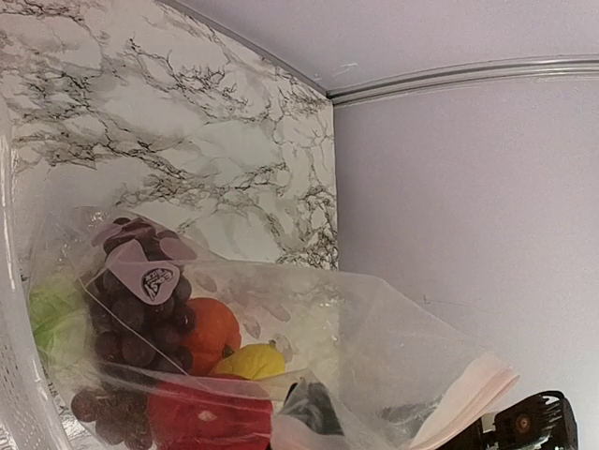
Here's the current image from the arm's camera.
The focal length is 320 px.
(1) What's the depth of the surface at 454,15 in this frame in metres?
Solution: 0.37 m
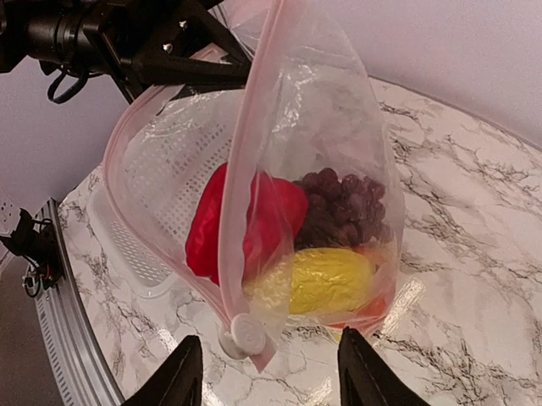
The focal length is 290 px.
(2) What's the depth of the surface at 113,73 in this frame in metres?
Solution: 0.16 m
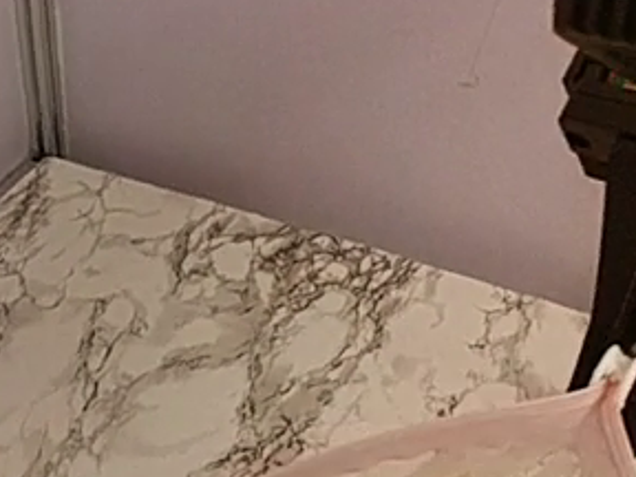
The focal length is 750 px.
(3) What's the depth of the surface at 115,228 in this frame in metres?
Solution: 0.71 m
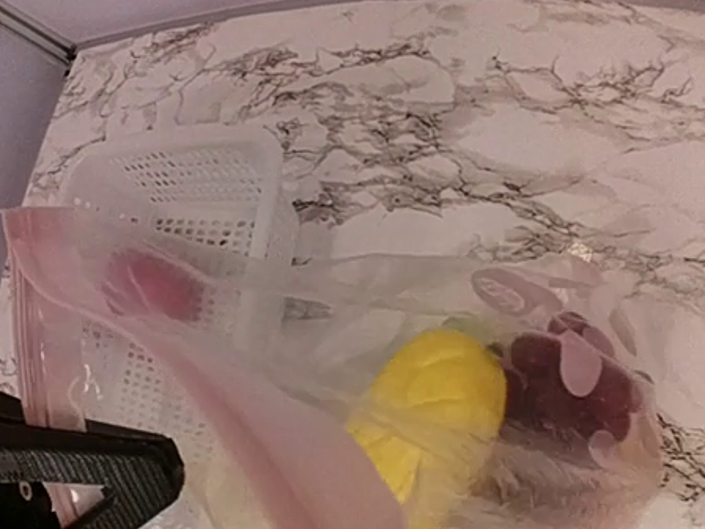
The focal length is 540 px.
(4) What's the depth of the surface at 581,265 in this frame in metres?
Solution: 0.37 m
